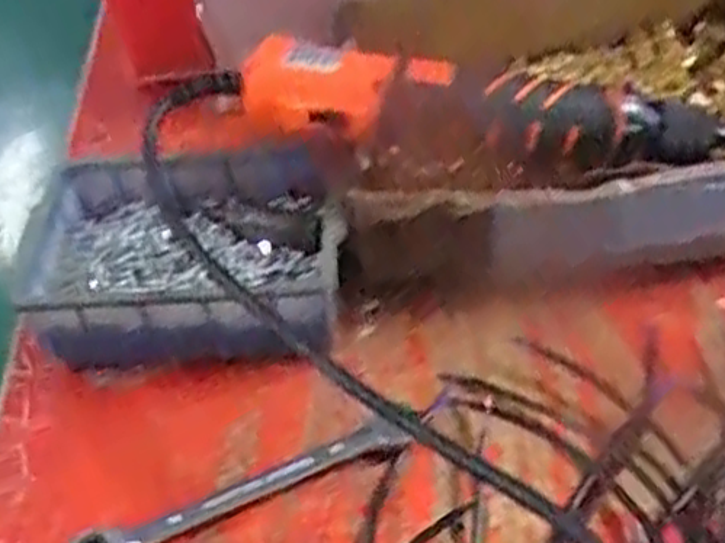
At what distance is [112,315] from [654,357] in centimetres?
23.9

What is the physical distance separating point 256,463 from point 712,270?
0.733ft

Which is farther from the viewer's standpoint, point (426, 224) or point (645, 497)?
point (426, 224)

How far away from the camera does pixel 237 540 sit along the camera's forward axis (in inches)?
15.94

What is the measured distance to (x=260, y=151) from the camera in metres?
0.482

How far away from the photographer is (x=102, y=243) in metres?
0.498

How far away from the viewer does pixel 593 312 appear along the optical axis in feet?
1.496

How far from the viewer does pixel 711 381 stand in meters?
0.429

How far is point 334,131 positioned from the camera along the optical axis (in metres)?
0.454

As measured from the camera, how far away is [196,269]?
48.6 centimetres

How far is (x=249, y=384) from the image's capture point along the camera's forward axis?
1.502 ft

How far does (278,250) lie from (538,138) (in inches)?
5.33

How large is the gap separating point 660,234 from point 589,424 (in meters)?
0.090

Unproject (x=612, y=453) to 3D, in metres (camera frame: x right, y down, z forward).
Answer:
(0.103, 0.075, 0.414)

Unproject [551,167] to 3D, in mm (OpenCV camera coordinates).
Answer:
(90, -50, 483)

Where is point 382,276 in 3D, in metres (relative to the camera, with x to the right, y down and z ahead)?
(0.009, 0.002, 0.462)

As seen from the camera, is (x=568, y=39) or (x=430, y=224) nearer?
(x=430, y=224)

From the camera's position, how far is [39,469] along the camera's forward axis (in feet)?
1.449

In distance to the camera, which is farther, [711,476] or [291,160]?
[291,160]

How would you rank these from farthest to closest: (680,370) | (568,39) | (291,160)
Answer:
(568,39), (291,160), (680,370)

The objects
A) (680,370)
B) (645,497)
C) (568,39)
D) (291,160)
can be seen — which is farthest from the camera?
(568,39)

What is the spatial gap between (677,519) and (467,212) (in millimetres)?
151

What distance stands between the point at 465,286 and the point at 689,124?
0.461ft
